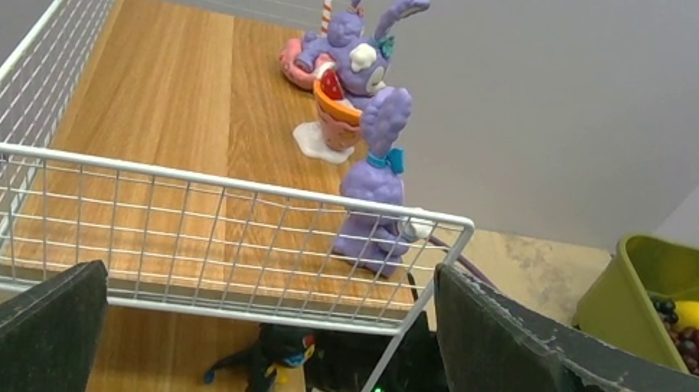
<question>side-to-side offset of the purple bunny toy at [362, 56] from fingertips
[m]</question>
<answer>Right: 0.043 m</answer>
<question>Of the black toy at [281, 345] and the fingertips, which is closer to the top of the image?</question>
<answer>The fingertips</answer>
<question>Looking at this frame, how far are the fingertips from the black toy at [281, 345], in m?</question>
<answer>0.248 m</answer>
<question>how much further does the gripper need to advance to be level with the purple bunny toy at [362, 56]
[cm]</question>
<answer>16.9 cm</answer>
